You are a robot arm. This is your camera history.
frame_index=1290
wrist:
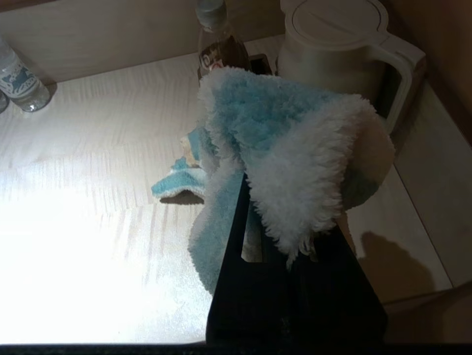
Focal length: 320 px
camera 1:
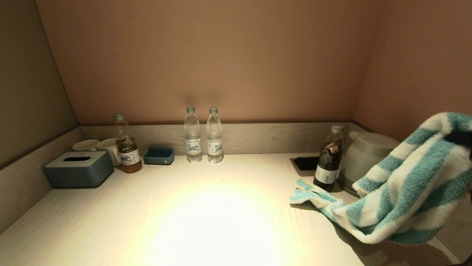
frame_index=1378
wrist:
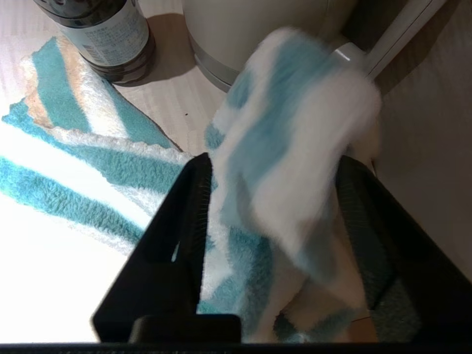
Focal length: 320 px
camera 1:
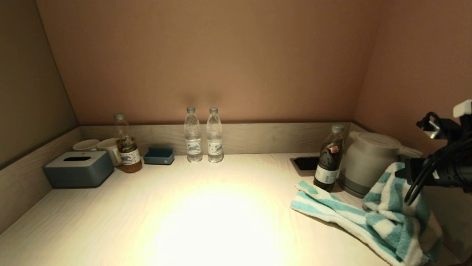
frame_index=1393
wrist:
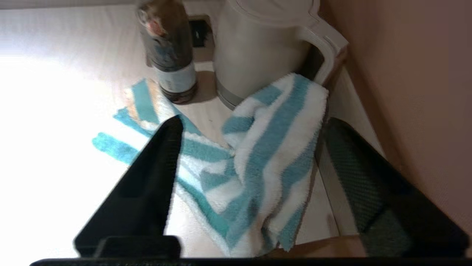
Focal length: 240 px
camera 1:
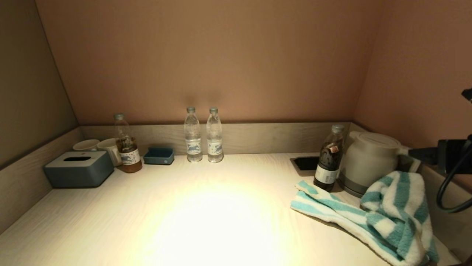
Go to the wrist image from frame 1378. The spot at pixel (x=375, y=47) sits 20 cm from the camera.
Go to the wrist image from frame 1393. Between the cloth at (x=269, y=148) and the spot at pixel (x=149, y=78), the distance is 28 cm.
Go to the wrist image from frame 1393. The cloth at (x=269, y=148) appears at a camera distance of 30 cm.
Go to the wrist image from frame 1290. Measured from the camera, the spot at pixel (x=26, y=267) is 47 cm away.
